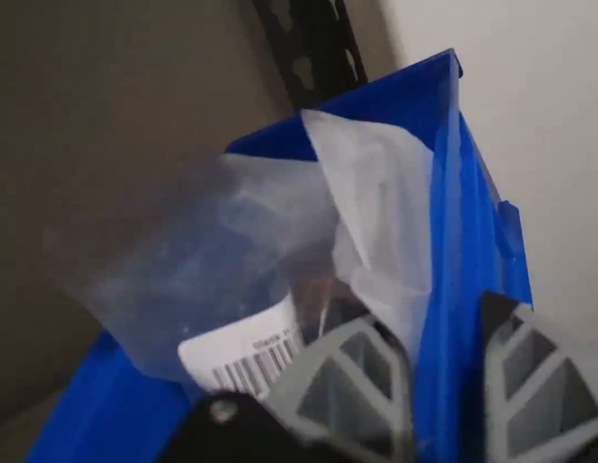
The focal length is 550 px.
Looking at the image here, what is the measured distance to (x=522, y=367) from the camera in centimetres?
9.8

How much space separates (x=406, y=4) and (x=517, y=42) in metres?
0.116

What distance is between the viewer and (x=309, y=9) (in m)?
0.305

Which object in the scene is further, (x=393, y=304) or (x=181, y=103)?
(x=181, y=103)

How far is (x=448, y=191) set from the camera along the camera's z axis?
0.137 metres

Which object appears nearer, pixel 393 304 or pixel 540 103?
pixel 393 304

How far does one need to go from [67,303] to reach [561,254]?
0.450m

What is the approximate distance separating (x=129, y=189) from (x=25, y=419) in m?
0.131

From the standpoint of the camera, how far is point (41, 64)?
0.287 metres

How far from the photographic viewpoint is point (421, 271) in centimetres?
12.1

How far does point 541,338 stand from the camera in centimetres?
9.7

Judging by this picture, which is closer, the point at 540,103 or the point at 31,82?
the point at 31,82

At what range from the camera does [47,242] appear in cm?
32.6

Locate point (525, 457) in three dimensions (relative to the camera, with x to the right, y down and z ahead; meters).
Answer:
(0.030, 0.032, 0.071)

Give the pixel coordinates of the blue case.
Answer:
[458,227]

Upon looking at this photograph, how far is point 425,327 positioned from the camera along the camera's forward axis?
0.113 metres

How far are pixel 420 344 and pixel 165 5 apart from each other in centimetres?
25.5

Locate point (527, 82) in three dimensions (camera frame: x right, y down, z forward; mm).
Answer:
(188, -125, 424)
